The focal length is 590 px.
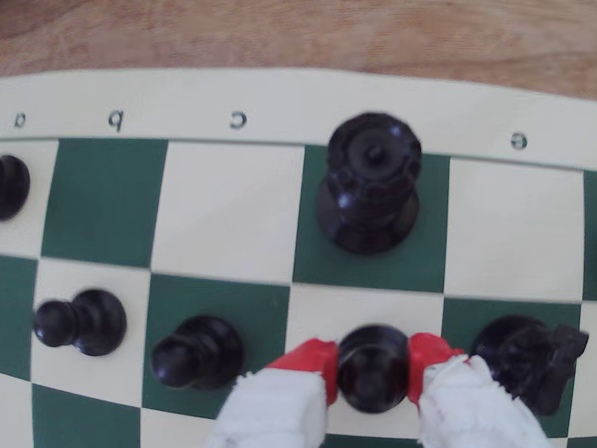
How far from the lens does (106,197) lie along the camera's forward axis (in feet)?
0.505

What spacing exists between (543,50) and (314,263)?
0.297 feet

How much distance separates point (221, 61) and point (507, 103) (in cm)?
8.1

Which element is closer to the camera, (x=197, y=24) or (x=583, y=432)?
(x=583, y=432)

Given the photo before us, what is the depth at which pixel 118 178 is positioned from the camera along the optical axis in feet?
0.506

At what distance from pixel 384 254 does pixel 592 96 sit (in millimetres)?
77

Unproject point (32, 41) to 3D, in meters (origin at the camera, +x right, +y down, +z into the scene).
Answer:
(-0.094, -0.063, 0.169)

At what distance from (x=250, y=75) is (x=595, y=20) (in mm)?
107

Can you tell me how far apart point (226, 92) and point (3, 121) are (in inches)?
3.13

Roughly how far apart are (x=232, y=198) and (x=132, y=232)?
0.096 ft

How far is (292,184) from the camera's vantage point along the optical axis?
0.149 metres

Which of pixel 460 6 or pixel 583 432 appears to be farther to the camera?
pixel 460 6

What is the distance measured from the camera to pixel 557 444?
130mm

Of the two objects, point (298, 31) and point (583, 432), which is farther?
point (298, 31)

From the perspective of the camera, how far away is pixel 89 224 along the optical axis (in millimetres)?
153

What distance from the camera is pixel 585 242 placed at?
139mm

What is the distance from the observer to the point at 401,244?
143mm

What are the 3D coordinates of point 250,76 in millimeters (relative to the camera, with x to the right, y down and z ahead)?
(-14, -41, 155)

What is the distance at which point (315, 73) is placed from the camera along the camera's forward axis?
6.05 inches

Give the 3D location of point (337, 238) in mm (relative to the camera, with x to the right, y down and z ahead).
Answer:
(9, 4, 140)

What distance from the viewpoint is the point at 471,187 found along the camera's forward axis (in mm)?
144
